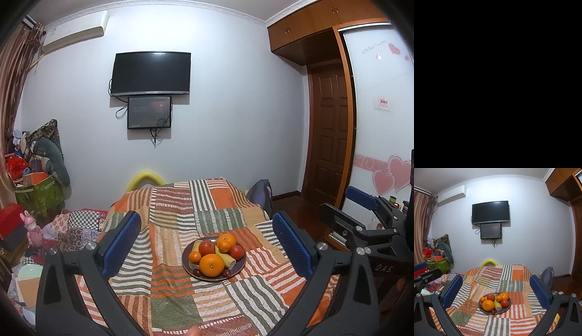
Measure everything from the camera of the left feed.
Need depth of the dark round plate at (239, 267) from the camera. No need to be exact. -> 37 centimeters
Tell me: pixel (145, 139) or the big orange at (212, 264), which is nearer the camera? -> the big orange at (212, 264)
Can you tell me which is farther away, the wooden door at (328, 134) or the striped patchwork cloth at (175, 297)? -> the wooden door
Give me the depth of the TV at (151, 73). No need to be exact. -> 116 centimeters
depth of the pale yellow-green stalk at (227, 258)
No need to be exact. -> 39 centimeters
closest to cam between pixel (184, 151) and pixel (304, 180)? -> pixel (184, 151)
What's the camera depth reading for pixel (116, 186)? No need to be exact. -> 136 centimeters
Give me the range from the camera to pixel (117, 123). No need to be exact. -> 124 centimeters
